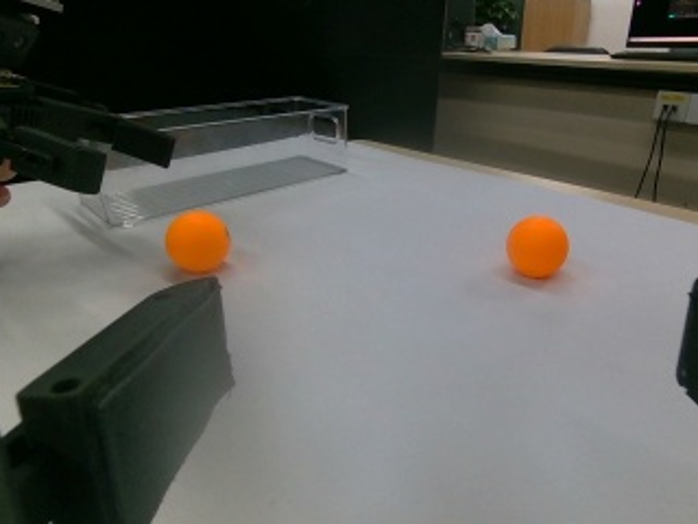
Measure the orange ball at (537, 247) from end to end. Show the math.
Real span ≈ 3.9 cm
Endpoints: (537, 217), (537, 278)
Span in the image = 278 - 217 = 61 px
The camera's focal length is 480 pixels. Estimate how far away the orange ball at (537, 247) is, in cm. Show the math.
Depth = focal length · real span / span in the image = 480 · 3.9 / 61 = 30.7 cm
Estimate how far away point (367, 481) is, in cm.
17.2
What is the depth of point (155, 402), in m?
0.063
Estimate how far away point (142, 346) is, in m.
0.063
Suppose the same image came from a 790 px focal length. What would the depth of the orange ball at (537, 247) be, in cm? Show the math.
Depth = focal length · real span / span in the image = 790 · 3.9 / 61 = 50.5 cm
